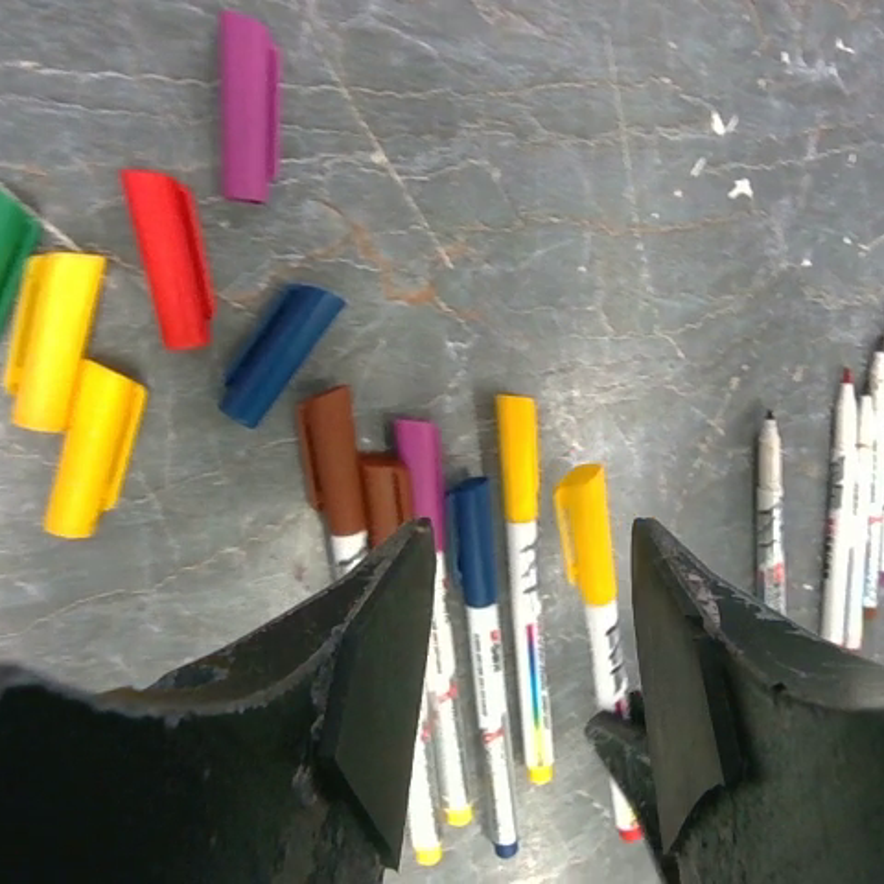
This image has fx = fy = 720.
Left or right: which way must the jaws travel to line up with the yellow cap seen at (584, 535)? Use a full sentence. With respect to the fingers, the yellow cap seen at (584, 535) is located on the right.
